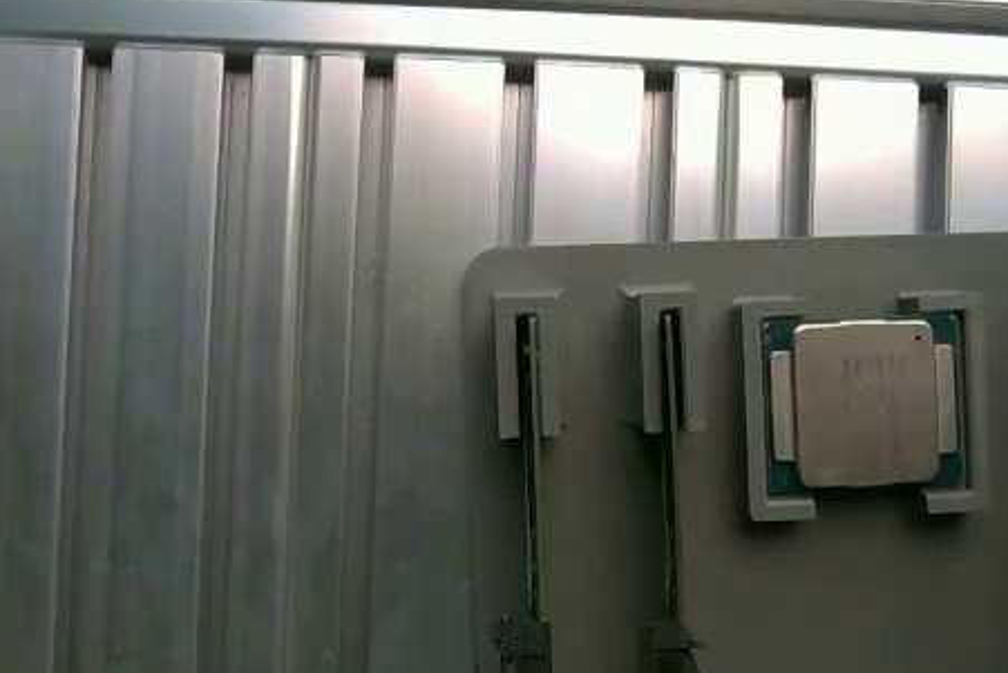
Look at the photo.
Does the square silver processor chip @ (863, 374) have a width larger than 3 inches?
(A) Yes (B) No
(B)
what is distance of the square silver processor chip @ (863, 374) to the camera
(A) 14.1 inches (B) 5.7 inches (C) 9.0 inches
(C)
